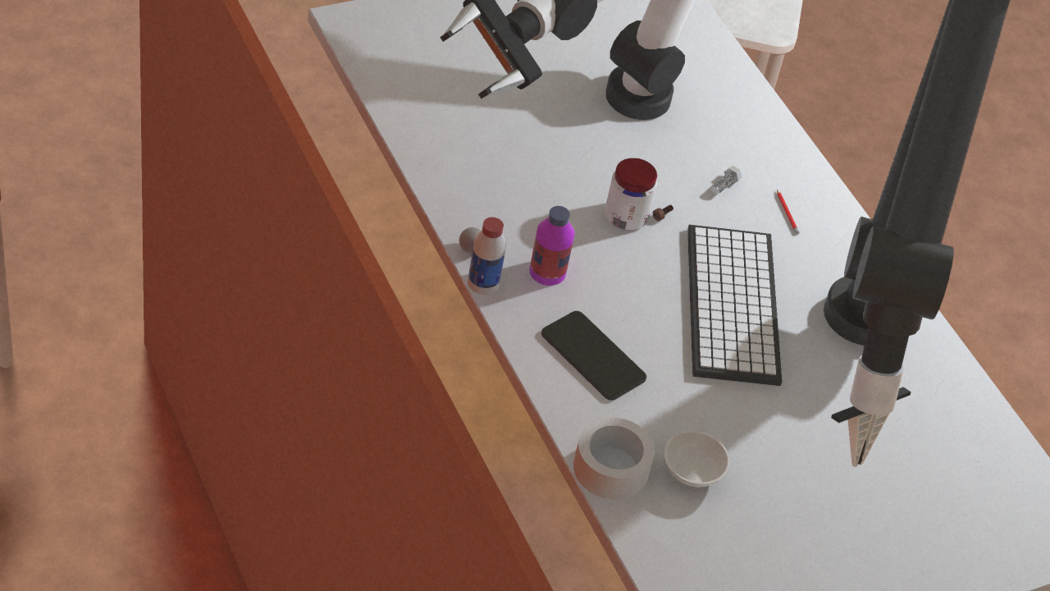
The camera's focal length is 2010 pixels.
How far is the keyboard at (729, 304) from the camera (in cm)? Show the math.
Real size ≈ 13.1 cm
Opposite edges: (690, 306), (775, 303)
Size in the image = √((775 − 690)² + (306 − 303)²) = 85 px
Distance = focal length × real size / size in the image = 2010 × 13.1 / 85 = 309.8 cm
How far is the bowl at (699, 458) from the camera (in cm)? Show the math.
Real size ≈ 9.0 cm
Opposite edges: (664, 458), (729, 458)
Size in the image = 729 − 664 = 65 px
Distance = focal length × real size / size in the image = 2010 × 9.0 / 65 = 278.3 cm
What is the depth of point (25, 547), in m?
3.484
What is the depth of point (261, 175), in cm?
279.2
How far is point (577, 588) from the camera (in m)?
3.578
